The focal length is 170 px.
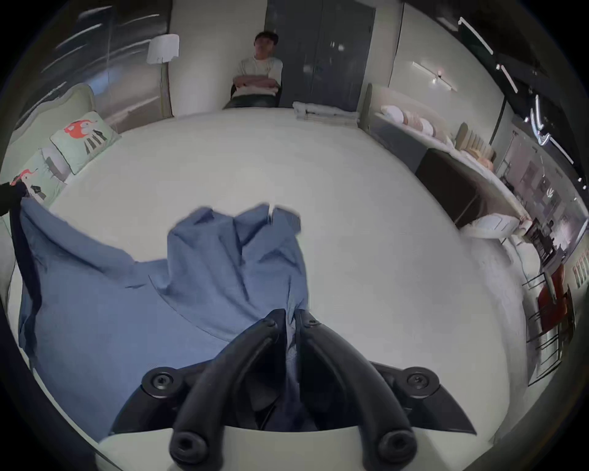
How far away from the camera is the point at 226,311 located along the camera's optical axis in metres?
0.131

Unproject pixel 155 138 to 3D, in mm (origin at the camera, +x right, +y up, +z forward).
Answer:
(-559, 394, 481)

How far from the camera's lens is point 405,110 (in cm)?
173.2

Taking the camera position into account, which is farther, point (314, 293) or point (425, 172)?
point (425, 172)

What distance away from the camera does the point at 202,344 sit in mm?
112

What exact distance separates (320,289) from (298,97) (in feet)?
8.734

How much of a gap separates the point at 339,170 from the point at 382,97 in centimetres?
255.6

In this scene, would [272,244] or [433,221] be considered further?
[433,221]

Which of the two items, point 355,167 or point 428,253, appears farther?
point 355,167

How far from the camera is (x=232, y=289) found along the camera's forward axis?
0.143 m

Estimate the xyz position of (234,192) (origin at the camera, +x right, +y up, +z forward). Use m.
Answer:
(-0.096, 0.071, 0.262)

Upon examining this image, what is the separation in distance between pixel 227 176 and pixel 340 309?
0.282 metres

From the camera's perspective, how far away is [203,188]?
263mm

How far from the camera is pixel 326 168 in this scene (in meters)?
0.349

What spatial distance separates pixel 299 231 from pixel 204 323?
5.91 inches

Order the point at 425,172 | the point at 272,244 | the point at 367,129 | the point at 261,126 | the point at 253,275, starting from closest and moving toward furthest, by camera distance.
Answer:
the point at 253,275 < the point at 272,244 < the point at 261,126 < the point at 425,172 < the point at 367,129

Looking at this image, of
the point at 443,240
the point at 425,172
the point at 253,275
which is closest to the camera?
the point at 253,275

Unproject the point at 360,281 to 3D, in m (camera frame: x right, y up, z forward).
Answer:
(0.074, -0.050, 0.183)

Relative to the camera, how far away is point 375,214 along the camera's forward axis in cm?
26.5

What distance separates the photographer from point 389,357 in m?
0.128

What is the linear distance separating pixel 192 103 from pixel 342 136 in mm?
2427

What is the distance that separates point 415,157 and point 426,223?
1475 mm

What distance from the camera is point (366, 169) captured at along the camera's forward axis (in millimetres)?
380
